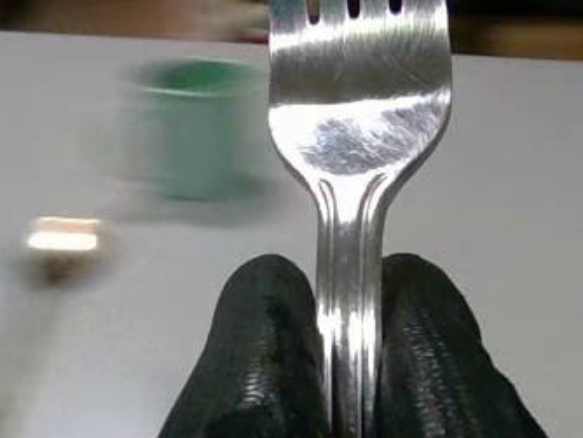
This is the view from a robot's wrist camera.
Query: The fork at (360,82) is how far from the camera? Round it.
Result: 4 inches
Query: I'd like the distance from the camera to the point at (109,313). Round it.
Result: 14 inches
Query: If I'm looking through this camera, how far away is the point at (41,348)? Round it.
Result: 13 inches
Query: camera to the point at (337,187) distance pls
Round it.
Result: 4 inches
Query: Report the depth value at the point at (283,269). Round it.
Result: 4 inches
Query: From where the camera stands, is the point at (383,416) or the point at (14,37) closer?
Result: The point at (383,416)
